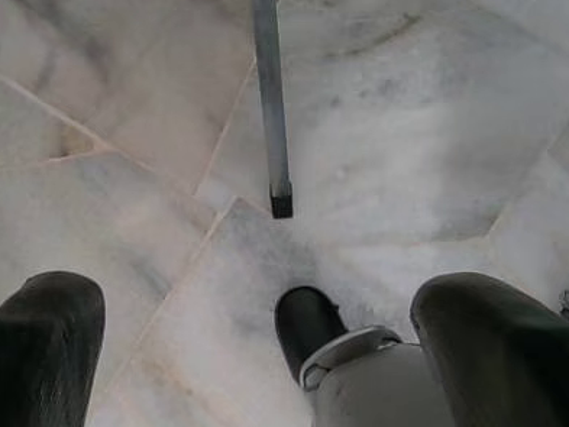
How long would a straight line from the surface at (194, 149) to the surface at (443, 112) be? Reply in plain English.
That's roughly 27.0 cm.
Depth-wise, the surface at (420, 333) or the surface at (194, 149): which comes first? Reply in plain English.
It looks like the surface at (420, 333) is nearer.
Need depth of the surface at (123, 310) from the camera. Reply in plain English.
63.0 cm, roughly.
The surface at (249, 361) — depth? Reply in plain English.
The surface at (249, 361) sits about 62.7 cm away.
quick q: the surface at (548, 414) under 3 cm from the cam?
No
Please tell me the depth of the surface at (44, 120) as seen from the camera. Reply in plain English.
Looks like 64.7 cm.
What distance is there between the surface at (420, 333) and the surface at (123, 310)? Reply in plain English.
56.7 cm
